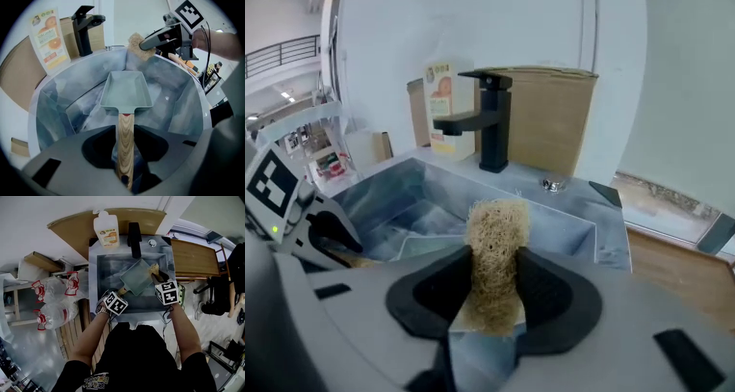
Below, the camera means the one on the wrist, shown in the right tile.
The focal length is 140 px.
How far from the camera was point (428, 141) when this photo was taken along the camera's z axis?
52.3cm

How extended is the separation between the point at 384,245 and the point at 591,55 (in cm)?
57.8

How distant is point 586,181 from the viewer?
263 millimetres

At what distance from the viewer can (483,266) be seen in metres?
0.106

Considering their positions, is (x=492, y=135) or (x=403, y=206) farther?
(x=403, y=206)

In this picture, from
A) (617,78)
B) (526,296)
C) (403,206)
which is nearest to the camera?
(526,296)

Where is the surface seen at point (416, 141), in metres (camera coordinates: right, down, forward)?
(-0.327, -0.232, 0.572)

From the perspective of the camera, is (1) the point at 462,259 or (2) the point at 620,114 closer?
(1) the point at 462,259

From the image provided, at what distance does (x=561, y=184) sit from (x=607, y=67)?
0.779 feet

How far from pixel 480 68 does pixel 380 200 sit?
398mm

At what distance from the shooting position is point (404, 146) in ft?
2.190

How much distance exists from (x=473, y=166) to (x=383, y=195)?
0.755ft

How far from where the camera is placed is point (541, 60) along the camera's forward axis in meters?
0.216

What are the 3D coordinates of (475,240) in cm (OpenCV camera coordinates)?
(-1.1, 3.4, 11.0)

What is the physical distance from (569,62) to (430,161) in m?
0.371

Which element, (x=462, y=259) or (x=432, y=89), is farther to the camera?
(x=432, y=89)

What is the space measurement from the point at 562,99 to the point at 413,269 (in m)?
0.320

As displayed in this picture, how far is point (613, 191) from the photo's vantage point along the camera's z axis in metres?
0.234

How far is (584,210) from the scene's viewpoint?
19.9 centimetres

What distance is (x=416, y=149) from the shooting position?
38.6 centimetres

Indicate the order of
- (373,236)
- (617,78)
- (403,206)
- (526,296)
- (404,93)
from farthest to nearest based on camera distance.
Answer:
(404,93), (403,206), (373,236), (617,78), (526,296)

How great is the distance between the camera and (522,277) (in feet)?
0.328

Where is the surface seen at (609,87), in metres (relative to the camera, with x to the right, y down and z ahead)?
(0.215, -0.189, 0.170)
